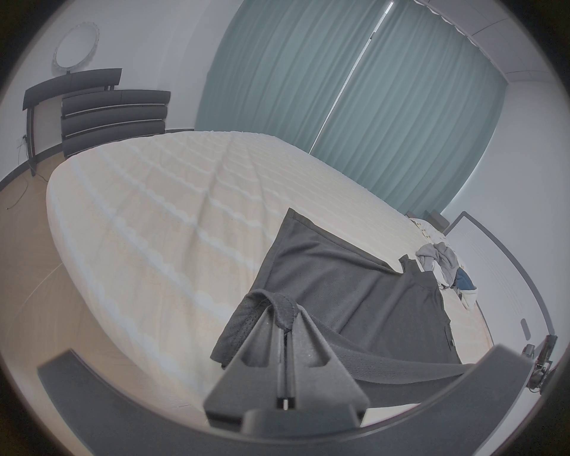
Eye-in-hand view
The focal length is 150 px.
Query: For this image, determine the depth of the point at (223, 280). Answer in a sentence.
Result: It's roughly 0.175 meters from the lens.
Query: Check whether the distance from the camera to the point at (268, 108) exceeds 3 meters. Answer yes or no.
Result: No.
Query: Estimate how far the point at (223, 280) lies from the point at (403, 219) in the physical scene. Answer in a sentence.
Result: It comes to 1.328 meters.
